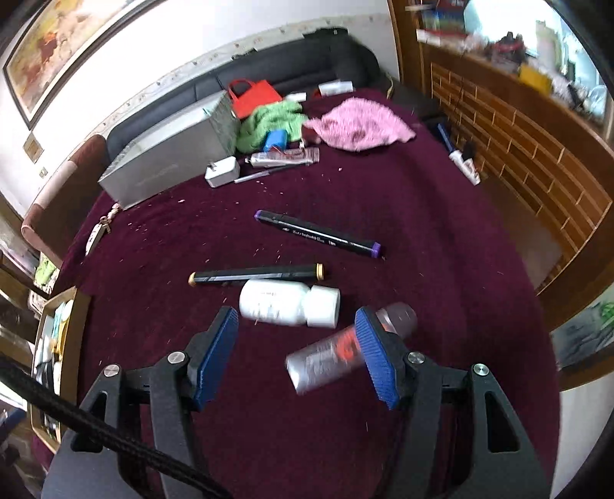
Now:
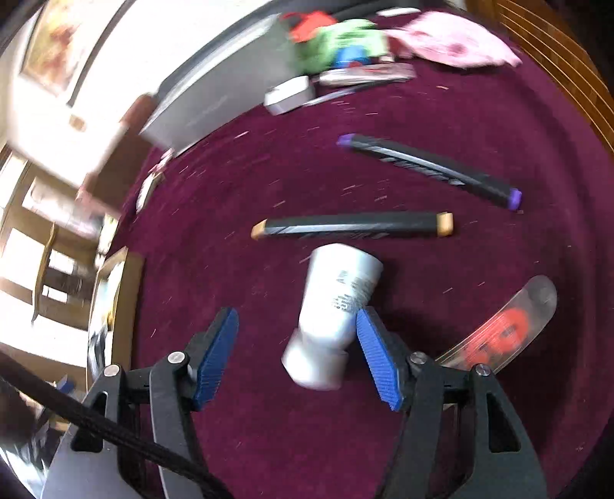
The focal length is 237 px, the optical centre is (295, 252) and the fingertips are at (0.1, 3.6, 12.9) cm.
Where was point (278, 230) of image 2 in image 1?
[204, 279]
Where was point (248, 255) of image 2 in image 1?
[182, 299]
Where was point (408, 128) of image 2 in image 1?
[307, 203]
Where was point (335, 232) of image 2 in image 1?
[245, 280]
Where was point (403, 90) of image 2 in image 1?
[308, 172]
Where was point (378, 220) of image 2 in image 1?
[273, 271]
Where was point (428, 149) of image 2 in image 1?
[318, 220]
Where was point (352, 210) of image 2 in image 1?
[258, 266]
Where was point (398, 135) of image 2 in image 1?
[298, 209]
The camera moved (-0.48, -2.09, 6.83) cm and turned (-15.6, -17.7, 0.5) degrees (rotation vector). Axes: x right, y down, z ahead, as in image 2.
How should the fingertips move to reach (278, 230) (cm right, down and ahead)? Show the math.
Match in image 1: (204, 279)
Lens distortion: too large to triangulate
Depth ≈ 18.1 cm
Right of the camera = (x - centre x) · depth / focal length = (278 - 295) · 18.1 / 237 = -1.3 cm
Down from the camera = (y - centre y) · depth / focal length = (230 - 252) · 18.1 / 237 = -1.7 cm
From the fingertips = (right, down, depth) - fingertips = (-1.3, -1.7, 18.1) - (0.1, 3.6, 12.9) = (-1.4, -5.3, 5.2) cm
Between the fingers? no
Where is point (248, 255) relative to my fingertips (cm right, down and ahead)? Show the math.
Match in image 1: (182, 299)
Lens distortion: too large to triangulate
Depth ≈ 20.6 cm
Right of the camera = (x - centre x) · depth / focal length = (248 - 295) · 20.6 / 237 = -4.1 cm
Down from the camera = (y - centre y) · depth / focal length = (255 - 252) · 20.6 / 237 = 0.3 cm
From the fingertips = (right, down, depth) - fingertips = (-4.1, 0.3, 20.6) - (0.1, 3.6, 12.9) = (-4.2, -3.3, 7.7) cm
Between the fingers? no
